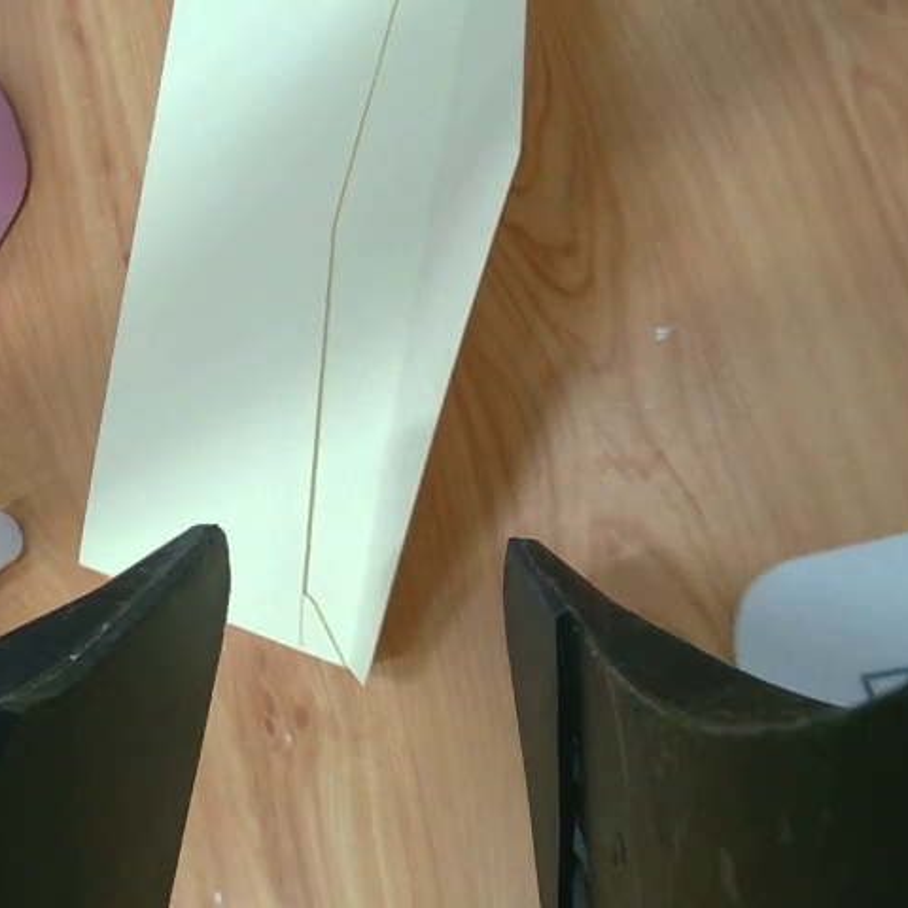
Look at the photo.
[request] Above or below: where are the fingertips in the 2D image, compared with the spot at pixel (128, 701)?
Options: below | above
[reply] above
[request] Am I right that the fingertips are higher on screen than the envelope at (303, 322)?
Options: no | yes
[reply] no
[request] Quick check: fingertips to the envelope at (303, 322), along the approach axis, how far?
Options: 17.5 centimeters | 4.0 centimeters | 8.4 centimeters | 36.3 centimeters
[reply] 8.4 centimeters
